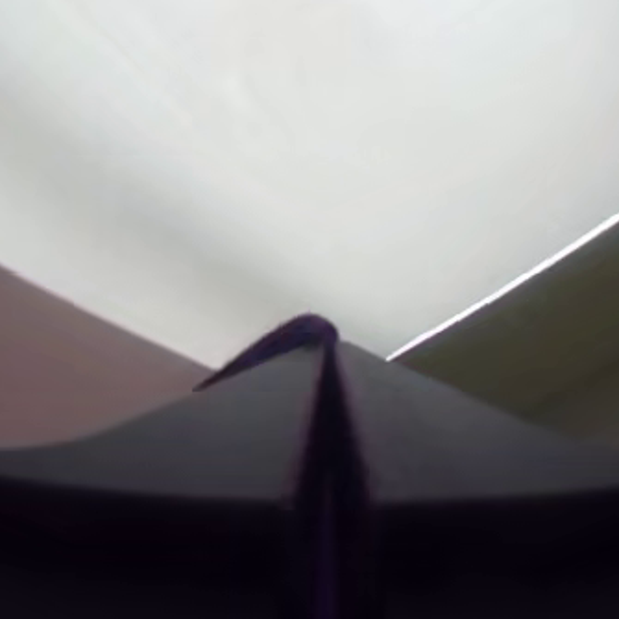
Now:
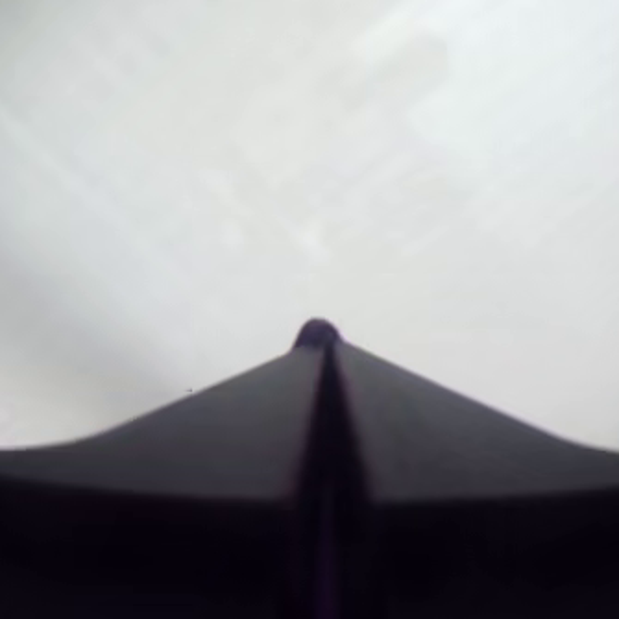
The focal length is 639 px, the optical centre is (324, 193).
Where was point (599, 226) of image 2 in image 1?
[512, 12]
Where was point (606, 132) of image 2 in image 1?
out of view
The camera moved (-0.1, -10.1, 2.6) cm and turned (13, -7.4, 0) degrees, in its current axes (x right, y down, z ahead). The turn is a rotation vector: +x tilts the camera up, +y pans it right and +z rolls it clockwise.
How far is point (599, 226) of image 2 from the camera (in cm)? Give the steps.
Match in image 1: (512, 12)
Lens distortion: too large to triangulate
Depth by eye ≈ 76.6 cm
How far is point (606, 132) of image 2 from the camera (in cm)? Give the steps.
Match in image 1: out of view, so can't triangulate
Depth by eye ≈ 68.9 cm
